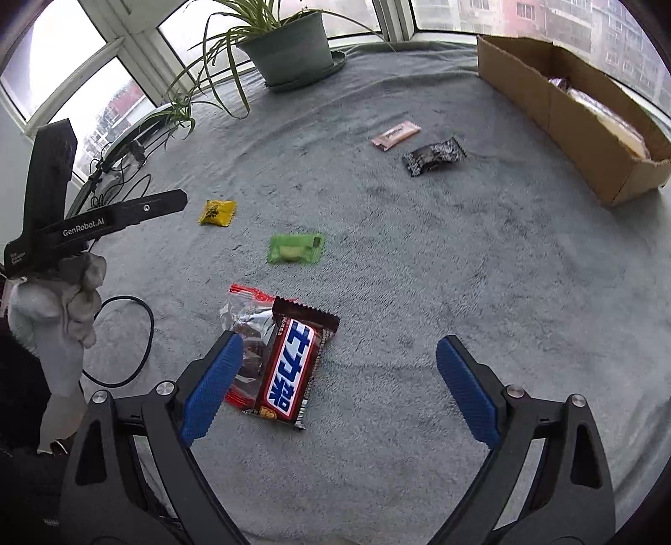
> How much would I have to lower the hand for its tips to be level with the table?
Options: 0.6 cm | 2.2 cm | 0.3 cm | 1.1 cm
2.2 cm
